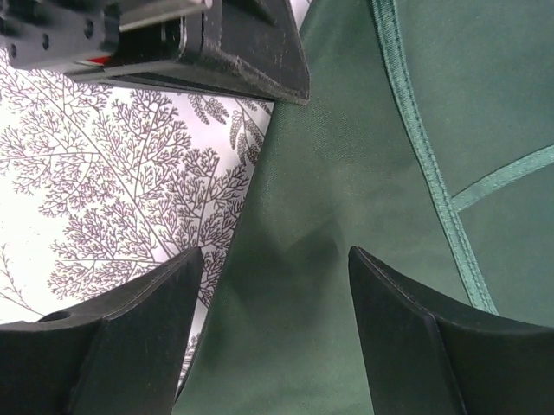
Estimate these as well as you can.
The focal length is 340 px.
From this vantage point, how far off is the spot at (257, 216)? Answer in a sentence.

From the lens, the spot at (257, 216) is about 6.3 in away.

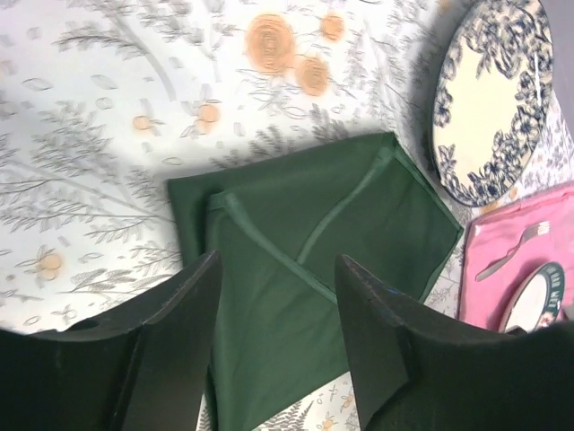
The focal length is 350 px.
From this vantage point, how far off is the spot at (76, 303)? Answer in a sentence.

From the lens, the spot at (76, 303) is about 8.5 in away.

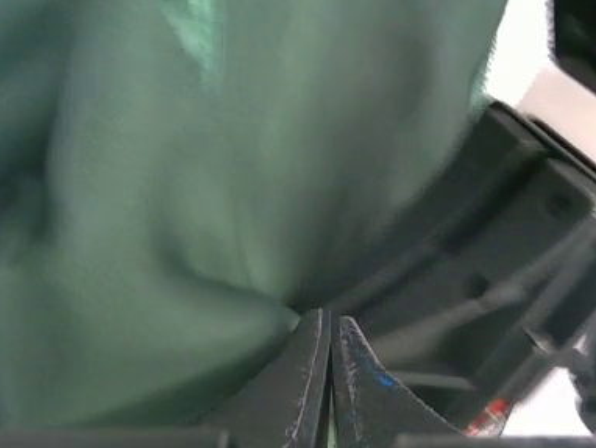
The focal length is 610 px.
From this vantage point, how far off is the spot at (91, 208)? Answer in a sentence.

From the lens, the spot at (91, 208) is about 4.6 in away.

